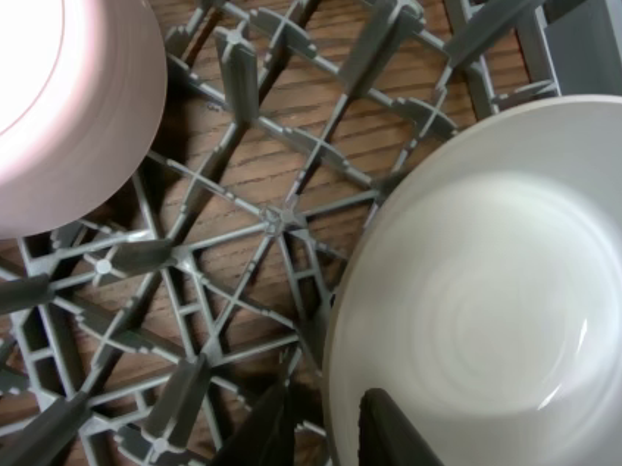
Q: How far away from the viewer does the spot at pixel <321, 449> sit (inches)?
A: around 8.5 inches
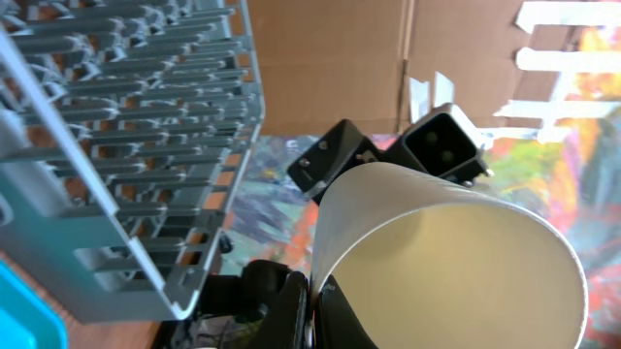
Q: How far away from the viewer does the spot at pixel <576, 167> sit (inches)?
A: around 39.6 inches
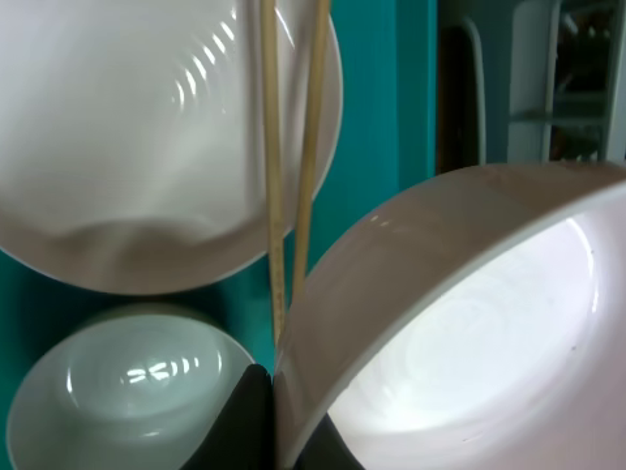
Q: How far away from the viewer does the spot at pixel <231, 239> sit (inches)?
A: around 8.7 inches
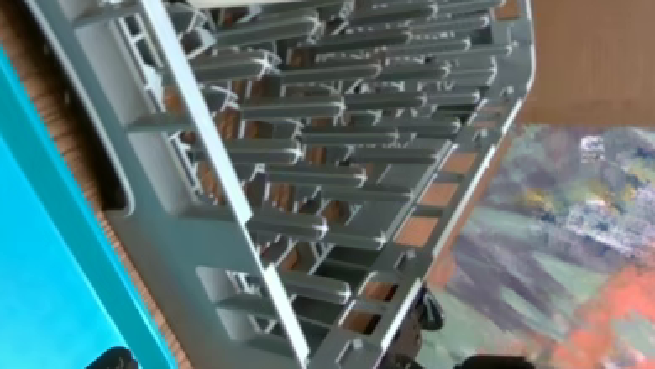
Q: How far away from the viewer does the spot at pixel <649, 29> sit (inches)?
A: around 30.5 inches
